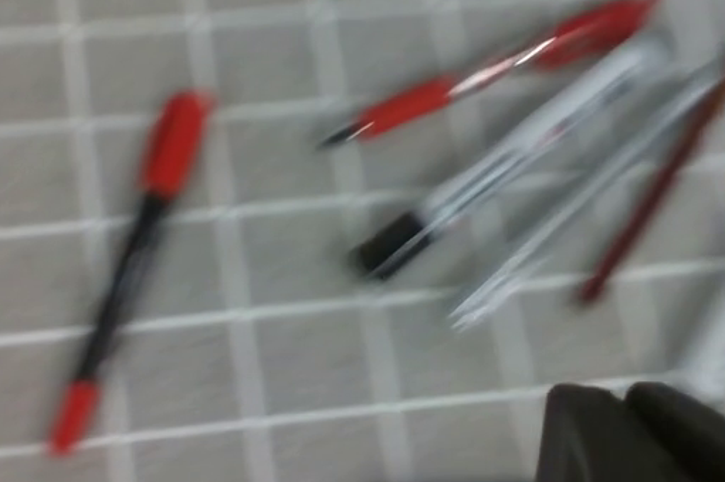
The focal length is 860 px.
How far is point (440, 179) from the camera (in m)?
0.323
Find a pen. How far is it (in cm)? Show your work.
Position in the image: (606, 26)
Edge pixels: (324, 147), (654, 6)
Size in pixels = sqrt((654 - 324)**2 + (147 - 6)**2) = 359 px
Real size ~ 14.3 cm
Depth = focal length * real size / size in pixels = 860 * 14.3 / 359 = 34.3 cm
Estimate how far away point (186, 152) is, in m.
0.313
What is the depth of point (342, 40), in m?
0.335
